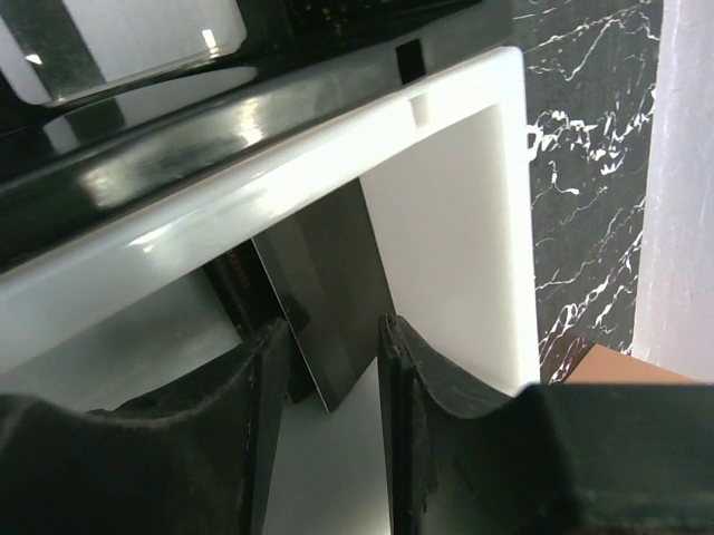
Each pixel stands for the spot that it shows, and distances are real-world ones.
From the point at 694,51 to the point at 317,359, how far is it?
0.382 meters

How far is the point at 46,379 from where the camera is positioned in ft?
0.422

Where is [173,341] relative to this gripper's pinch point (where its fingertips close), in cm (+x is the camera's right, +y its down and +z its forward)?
(-5.5, 0.7, 0.1)

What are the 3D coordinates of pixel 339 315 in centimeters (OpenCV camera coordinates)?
(-0.6, 1.5, 15.2)

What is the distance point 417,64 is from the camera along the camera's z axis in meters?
0.082

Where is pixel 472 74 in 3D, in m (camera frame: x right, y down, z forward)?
(0.023, -0.040, 0.089)

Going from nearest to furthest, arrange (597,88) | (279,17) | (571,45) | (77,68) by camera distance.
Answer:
(77,68) → (279,17) → (571,45) → (597,88)

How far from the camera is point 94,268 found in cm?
5.4

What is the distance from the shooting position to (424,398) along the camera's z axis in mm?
77

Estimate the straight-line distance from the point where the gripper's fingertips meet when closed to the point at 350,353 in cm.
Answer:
1.8

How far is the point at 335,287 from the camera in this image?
5.81 inches

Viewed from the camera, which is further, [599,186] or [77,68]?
[599,186]

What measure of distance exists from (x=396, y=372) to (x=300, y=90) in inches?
2.68

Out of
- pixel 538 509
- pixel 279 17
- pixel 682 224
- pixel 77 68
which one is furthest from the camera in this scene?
pixel 682 224

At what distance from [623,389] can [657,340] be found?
552 millimetres

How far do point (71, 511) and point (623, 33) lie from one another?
0.362m

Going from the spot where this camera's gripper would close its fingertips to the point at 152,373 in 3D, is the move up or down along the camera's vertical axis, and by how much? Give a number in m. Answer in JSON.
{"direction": "down", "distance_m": 0.018}

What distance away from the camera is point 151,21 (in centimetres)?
10.6

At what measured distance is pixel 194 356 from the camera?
0.513 ft

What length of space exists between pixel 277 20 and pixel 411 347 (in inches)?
4.07

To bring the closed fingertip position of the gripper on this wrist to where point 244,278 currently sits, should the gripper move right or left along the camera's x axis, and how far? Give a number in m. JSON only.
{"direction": "left", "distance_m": 0.028}

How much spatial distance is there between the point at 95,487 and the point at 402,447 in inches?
2.89

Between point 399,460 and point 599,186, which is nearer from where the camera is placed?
point 399,460

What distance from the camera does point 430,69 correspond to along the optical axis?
0.279 feet

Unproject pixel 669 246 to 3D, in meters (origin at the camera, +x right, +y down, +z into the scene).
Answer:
(0.303, -0.024, 0.422)

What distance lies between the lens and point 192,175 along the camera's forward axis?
0.203 ft
